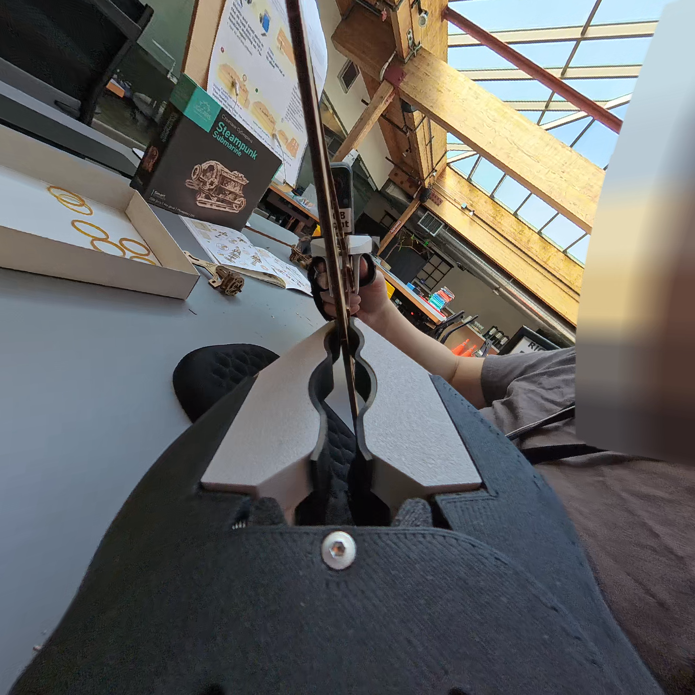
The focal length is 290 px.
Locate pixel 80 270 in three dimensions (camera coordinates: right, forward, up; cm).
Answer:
(-20.1, 21.9, 5.8)

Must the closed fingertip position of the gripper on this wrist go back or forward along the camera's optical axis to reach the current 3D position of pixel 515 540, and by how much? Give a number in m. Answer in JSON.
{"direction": "back", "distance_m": 0.098}

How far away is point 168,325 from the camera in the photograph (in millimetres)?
258

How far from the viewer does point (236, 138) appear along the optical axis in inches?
17.81

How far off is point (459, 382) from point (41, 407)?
19.92 inches

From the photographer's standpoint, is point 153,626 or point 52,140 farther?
point 52,140

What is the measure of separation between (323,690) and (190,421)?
193 mm

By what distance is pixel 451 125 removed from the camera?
4.204 meters

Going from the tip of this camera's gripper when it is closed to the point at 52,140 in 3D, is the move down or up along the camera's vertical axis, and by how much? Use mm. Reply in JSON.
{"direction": "up", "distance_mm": 254}

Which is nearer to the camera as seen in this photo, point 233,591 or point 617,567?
point 233,591

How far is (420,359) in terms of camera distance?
489mm

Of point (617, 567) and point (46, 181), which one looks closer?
point (617, 567)

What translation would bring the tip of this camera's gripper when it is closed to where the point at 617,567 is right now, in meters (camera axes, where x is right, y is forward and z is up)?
(0.200, 0.062, -0.176)

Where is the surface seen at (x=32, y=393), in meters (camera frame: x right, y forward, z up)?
(-0.162, 0.150, -0.024)

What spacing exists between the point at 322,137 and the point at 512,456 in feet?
0.352

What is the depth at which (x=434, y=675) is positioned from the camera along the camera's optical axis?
1.50 inches

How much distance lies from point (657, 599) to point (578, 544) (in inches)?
9.88

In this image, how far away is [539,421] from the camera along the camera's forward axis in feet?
1.127

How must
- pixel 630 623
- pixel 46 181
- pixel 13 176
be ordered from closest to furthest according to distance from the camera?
1. pixel 630 623
2. pixel 13 176
3. pixel 46 181

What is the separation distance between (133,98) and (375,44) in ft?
11.487

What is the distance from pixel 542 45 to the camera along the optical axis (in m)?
4.627

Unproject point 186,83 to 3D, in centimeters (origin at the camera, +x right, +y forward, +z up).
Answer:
(-20.7, 37.5, 33.9)

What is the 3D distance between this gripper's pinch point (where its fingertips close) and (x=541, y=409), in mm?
332

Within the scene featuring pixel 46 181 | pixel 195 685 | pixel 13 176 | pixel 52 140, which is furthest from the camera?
pixel 52 140

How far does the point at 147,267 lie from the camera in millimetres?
250

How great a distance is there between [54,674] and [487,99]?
5629mm

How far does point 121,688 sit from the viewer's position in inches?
1.47
